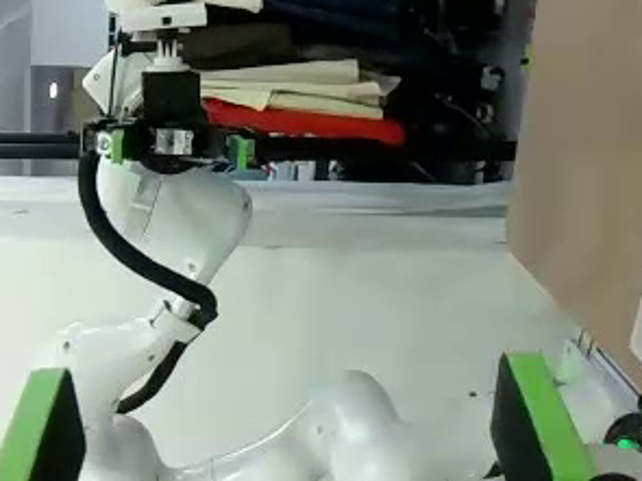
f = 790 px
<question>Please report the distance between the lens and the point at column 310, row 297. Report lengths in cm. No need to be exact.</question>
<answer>Roughly 204 centimetres.</answer>
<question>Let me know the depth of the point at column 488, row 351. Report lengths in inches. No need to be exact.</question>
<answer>It's 87 inches away.</answer>
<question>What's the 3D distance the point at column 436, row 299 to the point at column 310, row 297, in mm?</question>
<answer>It comes to 348 millimetres.</answer>
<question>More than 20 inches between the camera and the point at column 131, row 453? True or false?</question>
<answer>True</answer>
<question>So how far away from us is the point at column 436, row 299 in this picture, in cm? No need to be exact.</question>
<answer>Estimated at 212 centimetres.</answer>
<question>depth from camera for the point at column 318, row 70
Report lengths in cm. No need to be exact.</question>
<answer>It's about 199 centimetres away.</answer>
